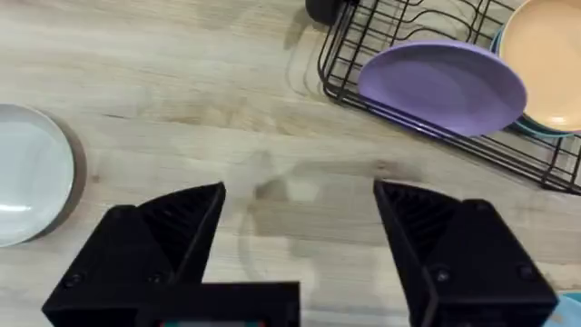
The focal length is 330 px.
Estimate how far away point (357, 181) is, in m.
0.450
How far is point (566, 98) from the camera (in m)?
0.424
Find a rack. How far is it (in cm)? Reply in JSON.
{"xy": [376, 24], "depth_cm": 47.0}
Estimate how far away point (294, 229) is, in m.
0.439
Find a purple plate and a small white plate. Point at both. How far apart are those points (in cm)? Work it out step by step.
Purple plate: at (442, 80), depth: about 36.8 cm
Small white plate: at (37, 159), depth: about 42.5 cm
Difference in the image plane: about 50.1 cm
Depth difference = 42.5 - 36.8 = 5.7 cm
Distance = sqrt(difference in the image plane^2 + depth difference^2) = sqrt(50.1^2 + 5.7^2) = 50.4 cm
